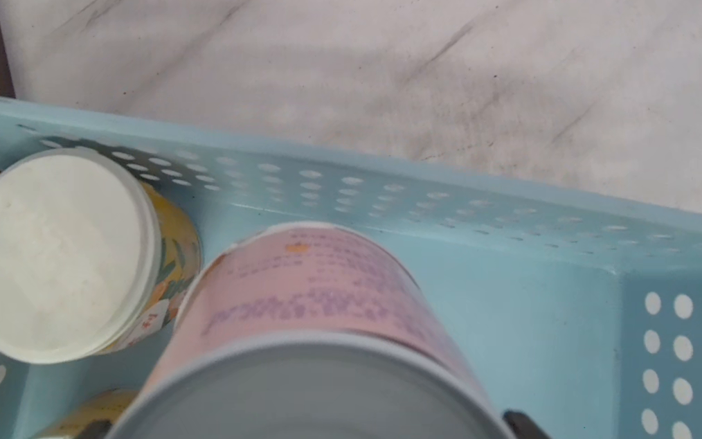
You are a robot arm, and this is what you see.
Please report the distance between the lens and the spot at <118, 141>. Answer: 15.6 cm
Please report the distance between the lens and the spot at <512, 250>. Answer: 23.2 cm
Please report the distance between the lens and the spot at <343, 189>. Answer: 17.6 cm
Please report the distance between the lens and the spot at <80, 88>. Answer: 22.7 cm
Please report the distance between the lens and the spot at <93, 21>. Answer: 23.2 cm
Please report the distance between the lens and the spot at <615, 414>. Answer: 23.0 cm
